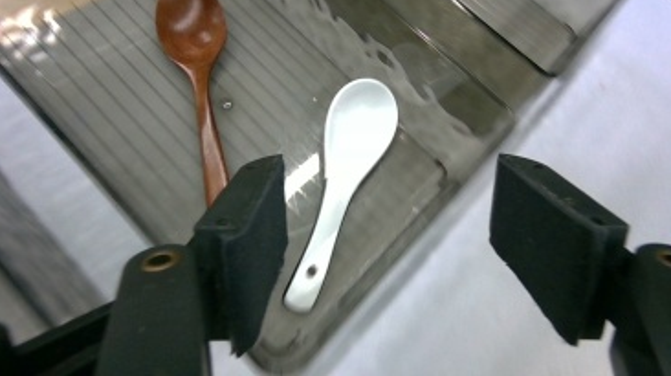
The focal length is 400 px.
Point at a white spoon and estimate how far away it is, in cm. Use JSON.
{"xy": [362, 123], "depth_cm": 23.8}
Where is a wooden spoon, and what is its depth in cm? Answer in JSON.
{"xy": [191, 24], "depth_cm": 23.7}
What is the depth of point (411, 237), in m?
0.235
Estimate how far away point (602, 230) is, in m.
0.067
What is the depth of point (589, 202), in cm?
7.6
